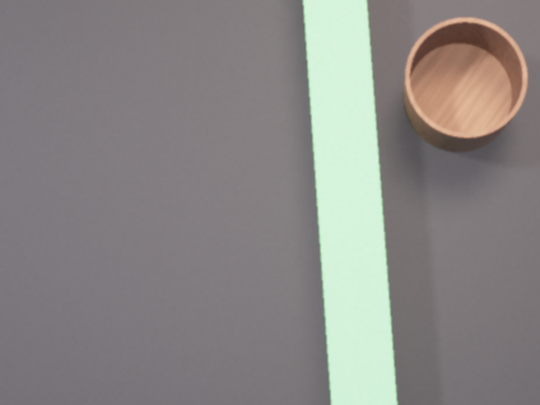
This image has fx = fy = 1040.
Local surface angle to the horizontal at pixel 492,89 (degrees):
0°
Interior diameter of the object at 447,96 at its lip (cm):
3.0 centimetres
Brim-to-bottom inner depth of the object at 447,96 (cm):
1.9 centimetres
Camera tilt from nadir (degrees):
9°
